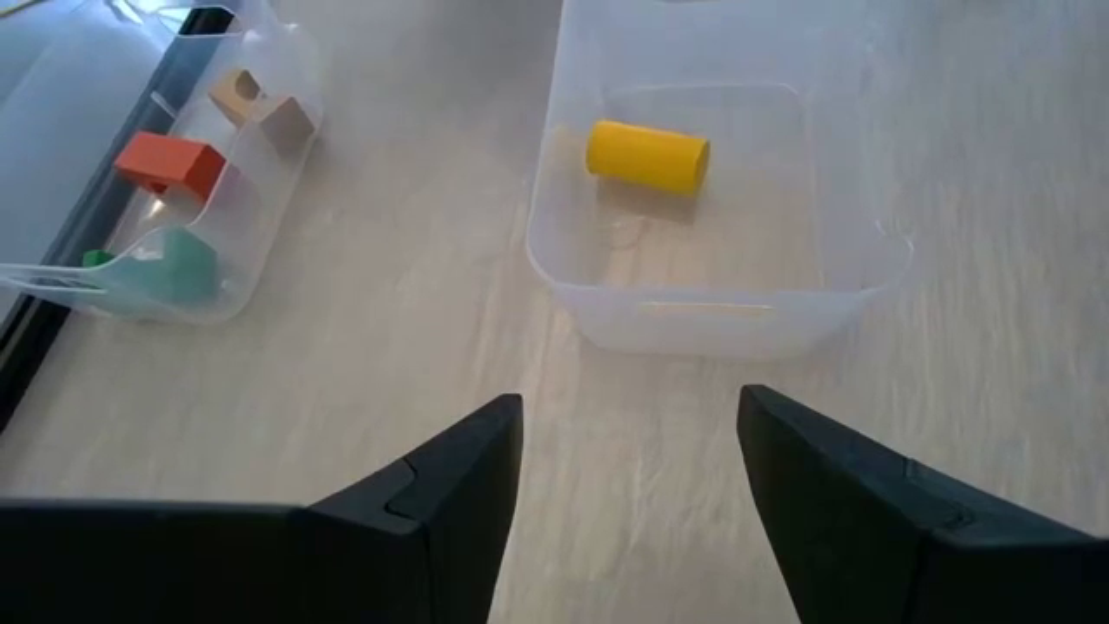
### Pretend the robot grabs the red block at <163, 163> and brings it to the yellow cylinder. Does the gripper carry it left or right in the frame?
Right

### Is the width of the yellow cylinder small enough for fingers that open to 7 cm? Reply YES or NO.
YES

